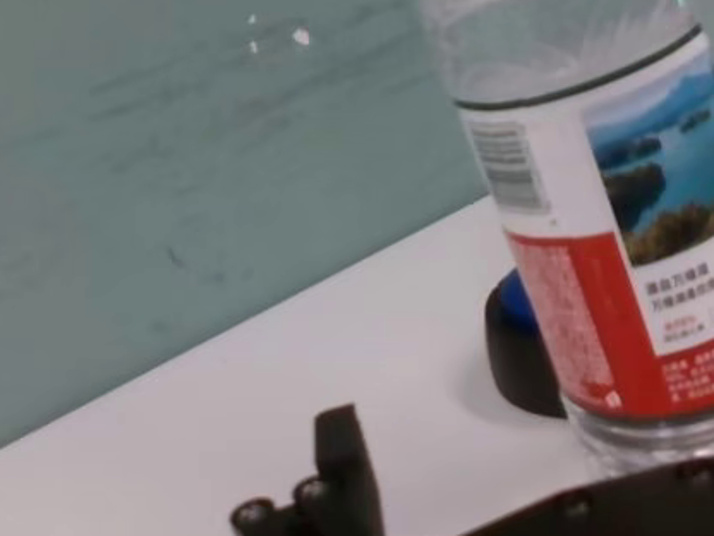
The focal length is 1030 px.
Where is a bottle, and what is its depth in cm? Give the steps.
Location: (570, 43)
Endpoints: (474, 147), (713, 68)
Apparent size = √((713 − 474)² + (147 − 68)²) = 252 px
True size ≈ 5.9 cm
Distance from the camera = focal length × true size / apparent size = 1030 × 5.9 / 252 = 24.1 cm
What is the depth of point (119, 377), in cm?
51.7
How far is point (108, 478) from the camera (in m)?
0.428
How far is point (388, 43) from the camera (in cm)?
54.8
